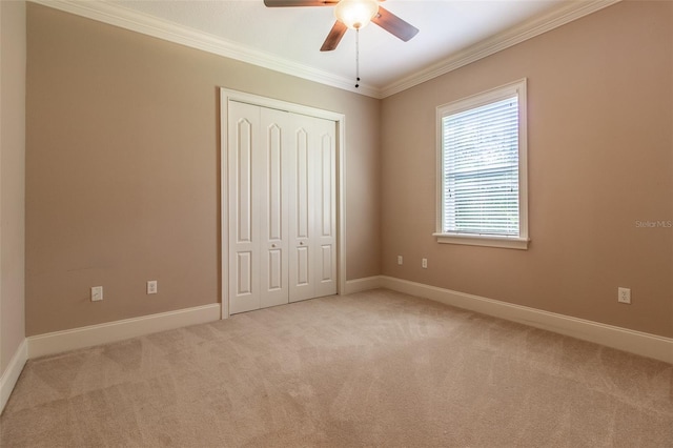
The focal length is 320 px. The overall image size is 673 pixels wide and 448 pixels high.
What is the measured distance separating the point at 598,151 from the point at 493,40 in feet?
5.21

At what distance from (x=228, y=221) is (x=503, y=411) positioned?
2969 mm

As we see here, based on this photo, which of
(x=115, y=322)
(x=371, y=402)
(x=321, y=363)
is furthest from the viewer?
(x=115, y=322)

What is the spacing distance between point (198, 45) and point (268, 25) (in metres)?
0.80

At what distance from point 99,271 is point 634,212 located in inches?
178

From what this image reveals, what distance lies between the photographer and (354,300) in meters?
4.21

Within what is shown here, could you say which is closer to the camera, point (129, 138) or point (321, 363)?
point (321, 363)

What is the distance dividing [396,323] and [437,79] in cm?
302

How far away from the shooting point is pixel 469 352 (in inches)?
102

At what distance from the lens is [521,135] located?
3234 millimetres

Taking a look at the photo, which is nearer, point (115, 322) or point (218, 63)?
point (115, 322)

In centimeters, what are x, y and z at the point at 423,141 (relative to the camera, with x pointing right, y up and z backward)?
(115, 109, -425)

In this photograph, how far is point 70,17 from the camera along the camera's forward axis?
273cm

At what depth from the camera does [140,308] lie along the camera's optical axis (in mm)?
3041

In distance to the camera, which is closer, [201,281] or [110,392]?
[110,392]

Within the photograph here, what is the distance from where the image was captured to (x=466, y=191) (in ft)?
12.4

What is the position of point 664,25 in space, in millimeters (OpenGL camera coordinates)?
(2451, 1483, -2402)

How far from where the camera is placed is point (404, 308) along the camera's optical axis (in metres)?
3.80

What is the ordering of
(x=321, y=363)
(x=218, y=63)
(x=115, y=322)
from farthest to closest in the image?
(x=218, y=63) > (x=115, y=322) > (x=321, y=363)

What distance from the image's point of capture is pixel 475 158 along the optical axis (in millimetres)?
3664

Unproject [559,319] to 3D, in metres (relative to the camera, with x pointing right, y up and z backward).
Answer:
(2.08, -0.88, -2.98)

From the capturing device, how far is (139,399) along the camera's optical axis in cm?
197

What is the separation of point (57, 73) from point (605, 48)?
15.0 ft
